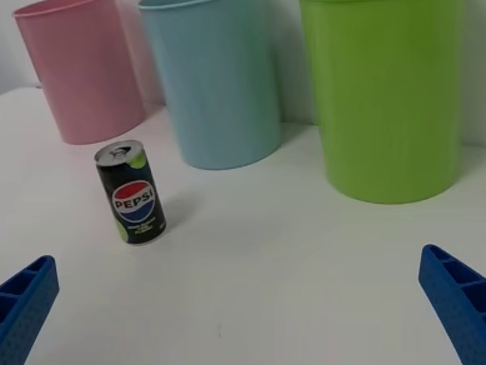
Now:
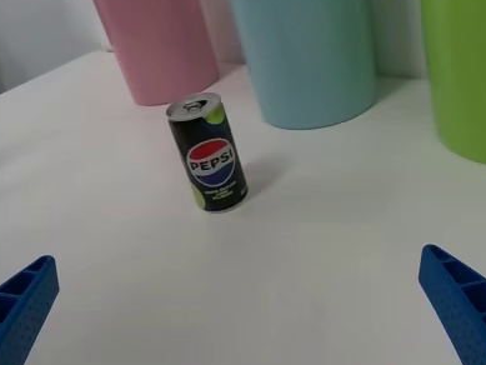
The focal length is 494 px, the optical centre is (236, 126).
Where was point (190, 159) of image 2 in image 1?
[115, 198]
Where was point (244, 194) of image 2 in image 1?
[162, 228]
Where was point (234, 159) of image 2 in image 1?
[154, 198]
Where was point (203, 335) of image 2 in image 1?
[123, 351]
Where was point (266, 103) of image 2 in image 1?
[185, 146]
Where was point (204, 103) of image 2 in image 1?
[128, 149]
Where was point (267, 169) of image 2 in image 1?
[184, 206]
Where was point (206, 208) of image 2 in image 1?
[129, 241]
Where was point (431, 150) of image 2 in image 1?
[321, 190]
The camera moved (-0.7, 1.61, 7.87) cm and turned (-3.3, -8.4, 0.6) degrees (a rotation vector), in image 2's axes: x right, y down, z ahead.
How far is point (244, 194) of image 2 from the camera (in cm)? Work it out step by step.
Match in image 1: (162, 228)
Lens distortion: small
With the camera's turn undone = (162, 228) rotated by (3.3, 8.4, -0.6) degrees = (236, 198)
Parallax in x = 236 − 244 = -8 px, too small to triangulate
Depth by eye ≈ 47.3 cm
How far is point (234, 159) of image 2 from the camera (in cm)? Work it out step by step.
Match in image 1: (154, 198)
Lens distortion: small
With the camera's turn undone = (154, 198) rotated by (3.3, 8.4, -0.6) degrees = (228, 169)
Parallax in y = 169 − 159 = 10 px
Pixels from centre = 169 − 126 = 43 px
Depth = (focal length × move down − pixels from centre × move ahead) ÷ parallax = (494 × 1.61 − 43 × 7.87) ÷ 10 = (795.34 − 338.41) ÷ 10 = 456.93 ÷ 10 = 45.7 cm
